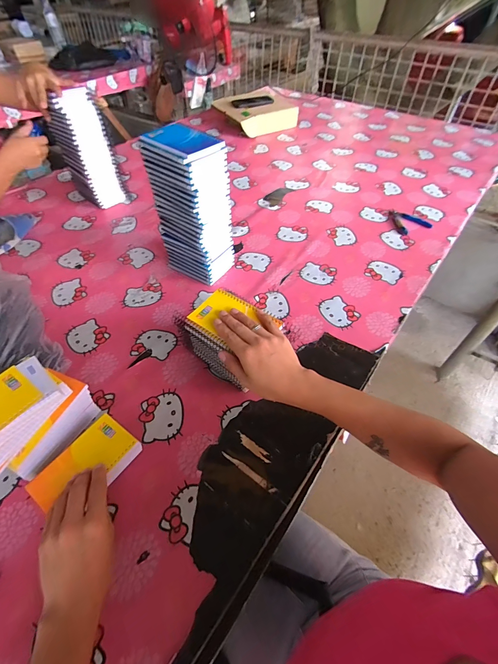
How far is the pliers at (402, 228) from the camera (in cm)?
84.6
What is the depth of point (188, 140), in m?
0.530
